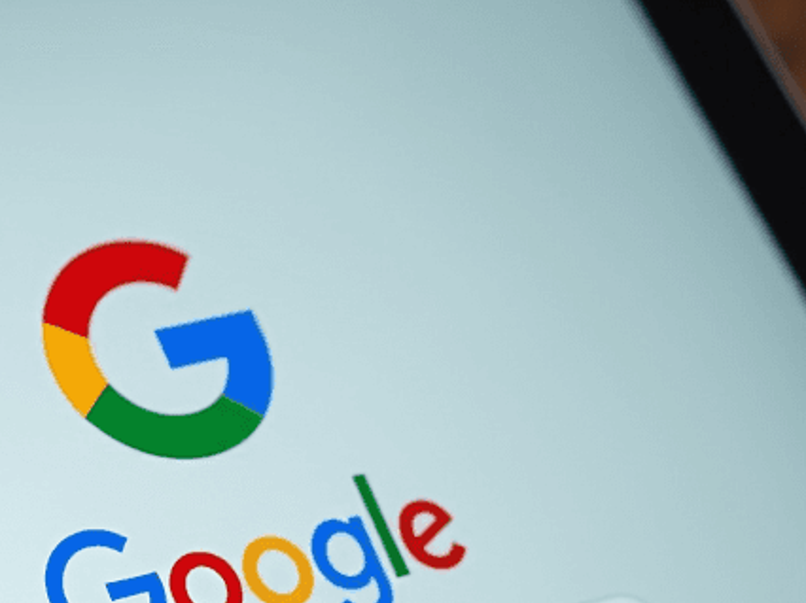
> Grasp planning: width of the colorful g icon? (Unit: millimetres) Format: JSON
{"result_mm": 34}
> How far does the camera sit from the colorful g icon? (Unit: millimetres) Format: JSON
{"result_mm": 348}
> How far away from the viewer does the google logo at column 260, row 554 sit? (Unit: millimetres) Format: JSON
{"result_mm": 340}
